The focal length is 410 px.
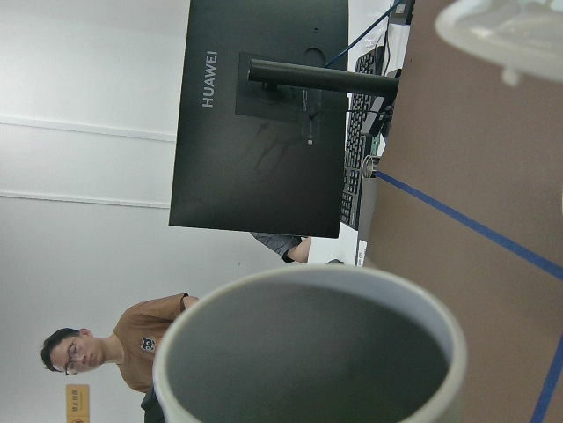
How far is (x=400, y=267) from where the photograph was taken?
0.60 metres

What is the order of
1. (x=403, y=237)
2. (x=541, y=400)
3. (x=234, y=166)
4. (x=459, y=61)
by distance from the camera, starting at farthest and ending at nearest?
1. (x=234, y=166)
2. (x=403, y=237)
3. (x=459, y=61)
4. (x=541, y=400)

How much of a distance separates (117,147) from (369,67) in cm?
184.7

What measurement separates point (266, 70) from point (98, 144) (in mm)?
2022

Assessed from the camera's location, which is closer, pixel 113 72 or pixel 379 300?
pixel 379 300

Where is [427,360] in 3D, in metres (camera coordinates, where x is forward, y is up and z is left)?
(0.153, -0.057, -0.055)

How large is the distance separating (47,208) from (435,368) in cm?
271.1

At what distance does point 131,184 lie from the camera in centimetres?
248.9

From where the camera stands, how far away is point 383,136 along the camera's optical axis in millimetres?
835

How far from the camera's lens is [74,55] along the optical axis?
88.62 inches

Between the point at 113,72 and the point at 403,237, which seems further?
the point at 113,72

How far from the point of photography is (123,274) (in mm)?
2617

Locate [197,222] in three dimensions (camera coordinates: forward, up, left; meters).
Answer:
(0.708, -0.022, 0.148)

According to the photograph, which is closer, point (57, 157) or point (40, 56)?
point (40, 56)

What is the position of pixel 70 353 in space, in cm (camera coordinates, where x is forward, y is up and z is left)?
(184.9, -65.4, 96.5)

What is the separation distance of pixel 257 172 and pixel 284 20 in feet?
0.99

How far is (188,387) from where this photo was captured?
0.445 ft

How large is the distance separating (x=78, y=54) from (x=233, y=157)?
2.00m

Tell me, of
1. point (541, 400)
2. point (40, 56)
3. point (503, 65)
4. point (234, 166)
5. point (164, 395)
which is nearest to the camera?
point (164, 395)

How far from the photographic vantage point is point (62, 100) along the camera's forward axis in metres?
2.30

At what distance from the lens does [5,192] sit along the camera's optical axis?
7.736ft

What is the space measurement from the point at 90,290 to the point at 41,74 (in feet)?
4.31

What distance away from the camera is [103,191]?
8.095ft
